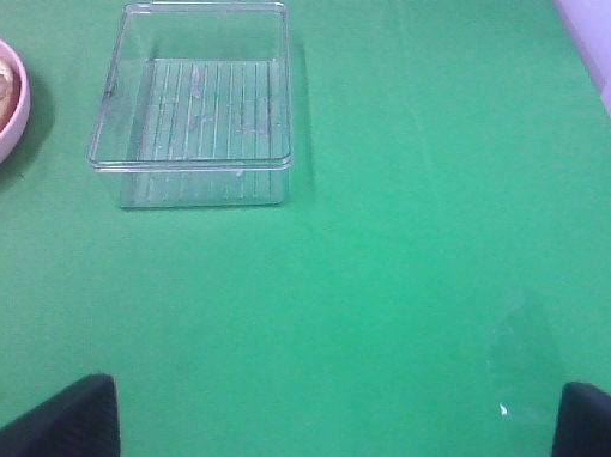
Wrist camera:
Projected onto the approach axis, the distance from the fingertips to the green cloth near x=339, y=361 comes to 219 millimetres.
